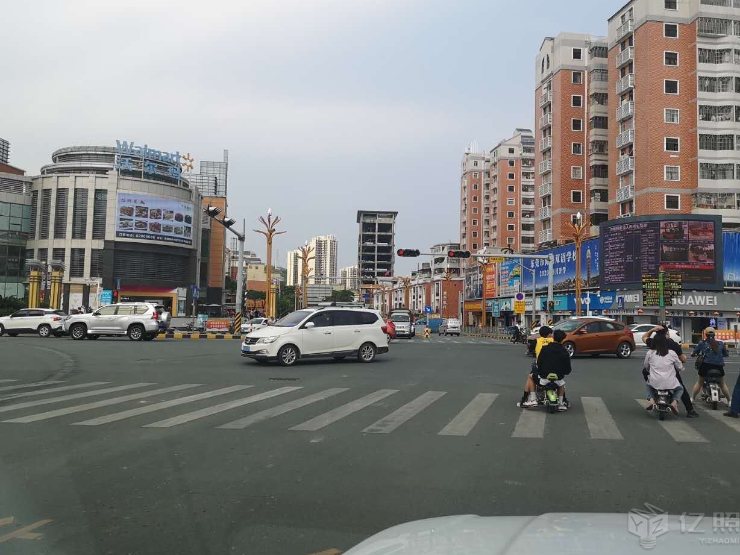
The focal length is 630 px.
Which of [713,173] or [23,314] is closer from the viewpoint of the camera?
[23,314]

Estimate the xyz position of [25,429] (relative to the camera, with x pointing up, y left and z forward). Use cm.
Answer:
(-198, 450, 832)

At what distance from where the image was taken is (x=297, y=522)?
4734 mm

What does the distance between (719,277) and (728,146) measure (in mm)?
11050

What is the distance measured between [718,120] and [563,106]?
54.1 ft

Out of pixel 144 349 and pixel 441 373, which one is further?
pixel 144 349

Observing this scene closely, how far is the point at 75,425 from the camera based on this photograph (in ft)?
28.2

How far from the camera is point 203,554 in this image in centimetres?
413

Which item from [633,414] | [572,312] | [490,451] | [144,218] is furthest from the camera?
[144,218]

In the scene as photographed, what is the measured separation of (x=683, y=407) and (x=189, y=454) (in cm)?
899

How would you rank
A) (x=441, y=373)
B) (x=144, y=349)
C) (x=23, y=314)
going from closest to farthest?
1. (x=441, y=373)
2. (x=144, y=349)
3. (x=23, y=314)

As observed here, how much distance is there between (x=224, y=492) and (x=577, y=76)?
65770 millimetres

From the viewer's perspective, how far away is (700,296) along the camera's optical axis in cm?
4630

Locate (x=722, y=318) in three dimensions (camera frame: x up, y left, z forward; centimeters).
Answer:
(-303, -2612, 4615)

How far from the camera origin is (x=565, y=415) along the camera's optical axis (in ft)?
33.3

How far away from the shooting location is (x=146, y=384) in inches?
529

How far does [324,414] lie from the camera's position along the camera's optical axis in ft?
32.2

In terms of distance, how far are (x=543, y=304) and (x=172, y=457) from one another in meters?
60.6

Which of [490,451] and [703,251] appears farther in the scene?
[703,251]

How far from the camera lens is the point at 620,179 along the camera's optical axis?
54.7 m

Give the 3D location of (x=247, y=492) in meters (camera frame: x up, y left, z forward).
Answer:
(-1.87, 1.07, 5.53)

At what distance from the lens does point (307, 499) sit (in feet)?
17.5

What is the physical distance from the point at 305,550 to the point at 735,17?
5912 cm
